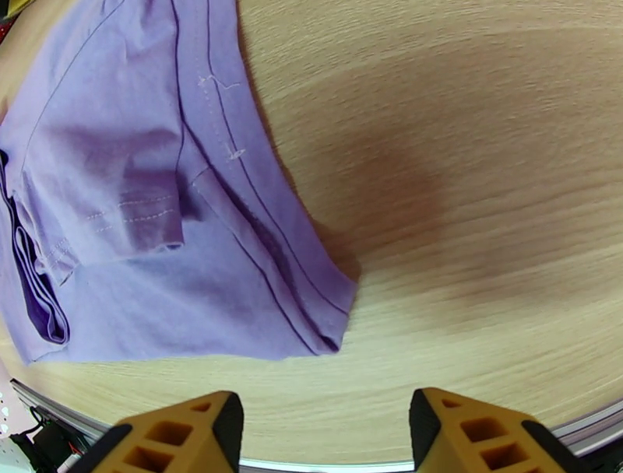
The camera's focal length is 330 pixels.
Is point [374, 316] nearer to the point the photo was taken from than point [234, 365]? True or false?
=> true
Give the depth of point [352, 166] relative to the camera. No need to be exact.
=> 5 inches
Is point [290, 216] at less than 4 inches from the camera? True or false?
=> false
